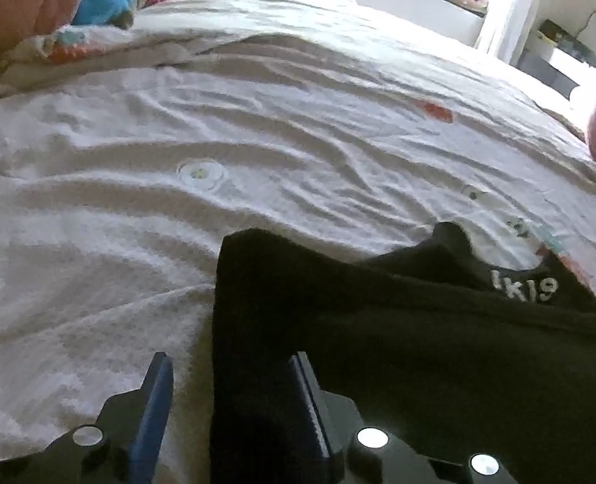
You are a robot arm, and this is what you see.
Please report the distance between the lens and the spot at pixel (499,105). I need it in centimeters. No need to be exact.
69 cm.
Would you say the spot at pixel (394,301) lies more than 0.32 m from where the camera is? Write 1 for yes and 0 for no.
0
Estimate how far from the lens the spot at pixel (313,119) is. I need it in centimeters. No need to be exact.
34 cm.
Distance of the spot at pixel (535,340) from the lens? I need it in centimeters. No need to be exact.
20 cm.
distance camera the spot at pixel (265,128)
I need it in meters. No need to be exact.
0.31 m.
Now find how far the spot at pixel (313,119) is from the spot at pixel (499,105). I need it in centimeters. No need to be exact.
56 cm.
